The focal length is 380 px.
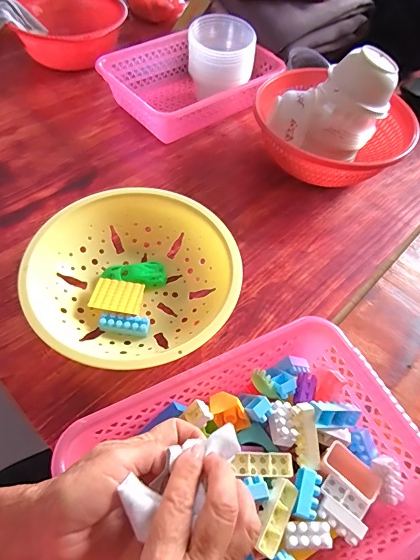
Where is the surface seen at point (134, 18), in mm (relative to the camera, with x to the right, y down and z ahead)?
(-189, -651, 946)

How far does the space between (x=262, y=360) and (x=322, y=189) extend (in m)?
0.36

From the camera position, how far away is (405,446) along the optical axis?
0.35 metres

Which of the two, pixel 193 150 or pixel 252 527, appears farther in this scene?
pixel 193 150

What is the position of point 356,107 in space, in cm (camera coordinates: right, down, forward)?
(22.0, -25.8, 56.7)

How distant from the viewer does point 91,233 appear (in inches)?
20.56

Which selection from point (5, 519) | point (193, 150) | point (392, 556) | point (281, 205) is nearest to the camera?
point (5, 519)

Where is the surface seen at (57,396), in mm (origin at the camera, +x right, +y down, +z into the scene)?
(-171, 131, 427)

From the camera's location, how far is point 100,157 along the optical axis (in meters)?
0.65

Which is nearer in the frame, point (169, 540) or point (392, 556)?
point (169, 540)

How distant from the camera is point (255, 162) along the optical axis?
0.68 metres

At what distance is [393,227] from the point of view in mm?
605

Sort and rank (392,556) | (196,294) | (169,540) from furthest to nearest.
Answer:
(196,294) → (392,556) → (169,540)

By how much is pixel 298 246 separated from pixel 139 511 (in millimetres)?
424

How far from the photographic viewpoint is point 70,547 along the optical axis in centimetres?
23.7

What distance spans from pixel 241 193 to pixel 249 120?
0.685 feet

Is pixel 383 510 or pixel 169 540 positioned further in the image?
pixel 383 510

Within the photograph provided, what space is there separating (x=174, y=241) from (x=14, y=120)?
413 millimetres

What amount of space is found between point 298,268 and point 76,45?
23.74 inches

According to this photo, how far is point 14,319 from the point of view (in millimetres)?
474

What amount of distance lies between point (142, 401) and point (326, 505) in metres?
0.19

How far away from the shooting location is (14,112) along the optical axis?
0.70 meters

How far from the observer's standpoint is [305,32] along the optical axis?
2.465 ft
